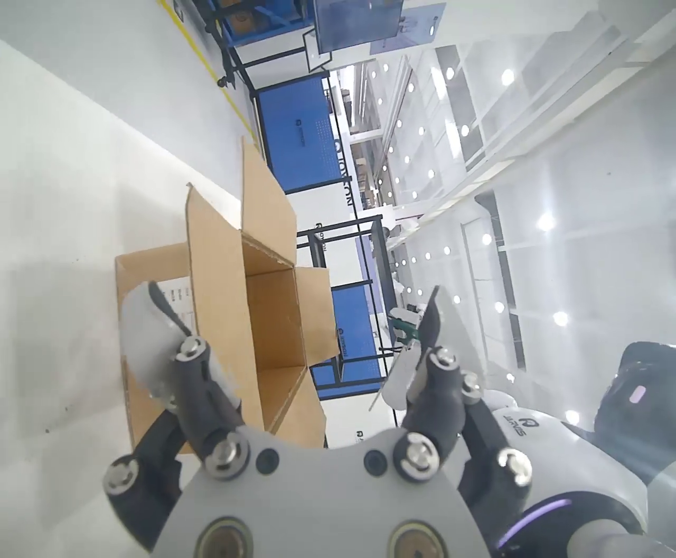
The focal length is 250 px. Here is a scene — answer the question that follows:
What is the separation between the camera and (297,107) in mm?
3279

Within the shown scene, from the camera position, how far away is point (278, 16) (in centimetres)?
228.2

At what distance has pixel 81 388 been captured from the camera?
0.225 m

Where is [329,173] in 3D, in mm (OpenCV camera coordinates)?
(81, -1451, 3312)

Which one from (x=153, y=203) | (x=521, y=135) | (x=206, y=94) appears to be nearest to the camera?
(x=153, y=203)

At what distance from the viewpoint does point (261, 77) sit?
313.4 centimetres

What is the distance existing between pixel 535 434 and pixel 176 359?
0.621m

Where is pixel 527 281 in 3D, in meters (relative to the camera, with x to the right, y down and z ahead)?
(3.511, -0.036, 4.214)

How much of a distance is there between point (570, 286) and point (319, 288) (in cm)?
472.5

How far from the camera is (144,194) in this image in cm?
35.4

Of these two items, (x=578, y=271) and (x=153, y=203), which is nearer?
(x=153, y=203)

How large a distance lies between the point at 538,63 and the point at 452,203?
2497mm

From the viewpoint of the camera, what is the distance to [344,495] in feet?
0.163

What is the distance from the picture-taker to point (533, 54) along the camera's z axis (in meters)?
3.068

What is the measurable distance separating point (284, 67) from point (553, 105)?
11.457 feet

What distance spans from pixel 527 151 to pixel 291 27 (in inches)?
150.94

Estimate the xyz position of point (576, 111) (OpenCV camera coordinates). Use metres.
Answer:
(3.304, -2.239, 2.956)

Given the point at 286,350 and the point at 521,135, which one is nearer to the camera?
the point at 286,350

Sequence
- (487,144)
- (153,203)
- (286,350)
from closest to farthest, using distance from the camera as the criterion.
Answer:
(153,203) → (286,350) → (487,144)

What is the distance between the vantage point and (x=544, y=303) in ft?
13.066

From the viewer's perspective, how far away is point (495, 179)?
4455mm

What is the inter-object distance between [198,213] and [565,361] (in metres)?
5.460

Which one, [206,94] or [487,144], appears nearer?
[206,94]
